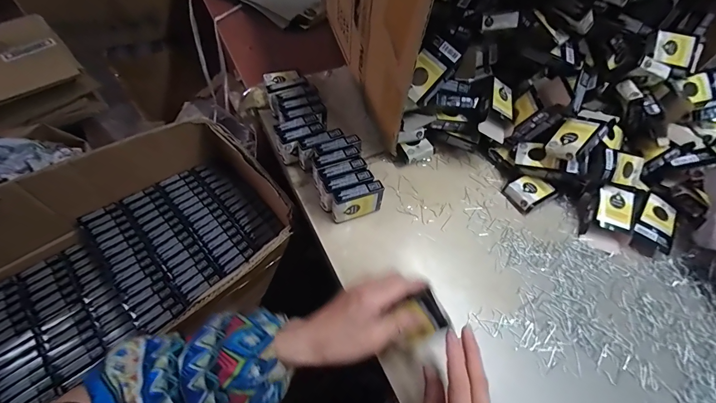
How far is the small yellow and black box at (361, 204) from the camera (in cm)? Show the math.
Edge pixels: (331, 210), (383, 192)
Real size ~ 8.0 cm
Size in the image = sqrt((383 - 331)**2 + (210 - 192)**2) = 55 px
Focal length ~ 310 px
Distance from the camera = focal length * real size / size in the image = 310 * 8.0 / 55 = 45.1 cm
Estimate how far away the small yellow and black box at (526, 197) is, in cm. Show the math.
Edge pixels: (512, 205), (548, 183)
Real size ~ 6.8 cm
Size in the image = sqrt((548 - 512)**2 + (205 - 183)**2) = 42 px
Distance from the camera = focal length * real size / size in the image = 310 * 6.8 / 42 = 50.2 cm
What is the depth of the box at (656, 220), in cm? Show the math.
Edge pixels: (664, 200), (646, 256)
Real size ~ 9.1 cm
Size in the image = sqrt((664 - 646)**2 + (256 - 200)**2) = 59 px
Distance from the camera = focal length * real size / size in the image = 310 * 9.1 / 59 = 47.8 cm
